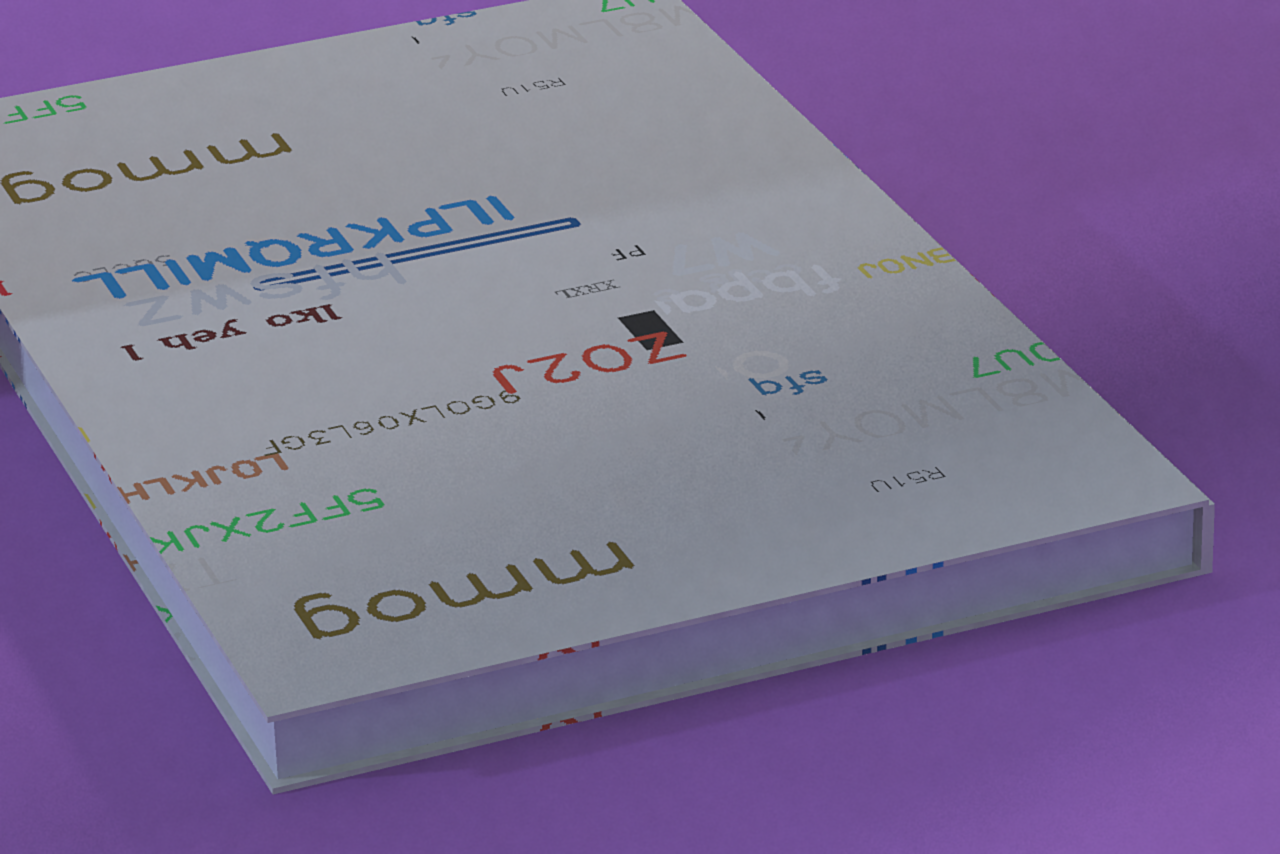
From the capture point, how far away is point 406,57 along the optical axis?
2.939 ft

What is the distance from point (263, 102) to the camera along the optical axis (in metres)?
0.880

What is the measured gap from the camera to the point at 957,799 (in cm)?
69.7

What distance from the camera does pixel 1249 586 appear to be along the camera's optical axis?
0.747 m

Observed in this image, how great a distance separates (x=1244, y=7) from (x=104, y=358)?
258mm

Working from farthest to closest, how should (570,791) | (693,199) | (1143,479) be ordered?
(693,199)
(1143,479)
(570,791)

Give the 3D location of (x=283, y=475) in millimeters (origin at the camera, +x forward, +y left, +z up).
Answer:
(758, 55, -7)

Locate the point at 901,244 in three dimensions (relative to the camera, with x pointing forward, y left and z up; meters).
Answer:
(0.823, -0.044, 0.031)

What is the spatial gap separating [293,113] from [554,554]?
0.167 metres

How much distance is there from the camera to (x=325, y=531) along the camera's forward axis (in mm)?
743

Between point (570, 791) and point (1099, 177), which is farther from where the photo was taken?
point (1099, 177)

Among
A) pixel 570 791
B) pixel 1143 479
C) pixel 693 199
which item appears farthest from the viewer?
pixel 693 199

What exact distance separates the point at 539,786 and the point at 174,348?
0.424 ft

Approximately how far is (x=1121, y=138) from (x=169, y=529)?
225mm

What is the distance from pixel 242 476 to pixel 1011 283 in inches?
5.98

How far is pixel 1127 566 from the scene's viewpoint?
74.7cm

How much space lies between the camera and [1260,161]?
87.8 cm

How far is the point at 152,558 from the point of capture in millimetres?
750

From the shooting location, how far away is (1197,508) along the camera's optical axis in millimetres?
747

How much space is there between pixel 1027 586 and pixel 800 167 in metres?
0.133

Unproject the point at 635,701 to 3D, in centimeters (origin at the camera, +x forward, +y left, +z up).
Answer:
(72.0, 0.1, -4.0)

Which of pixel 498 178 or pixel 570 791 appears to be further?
pixel 498 178

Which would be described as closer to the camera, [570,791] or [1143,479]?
[570,791]
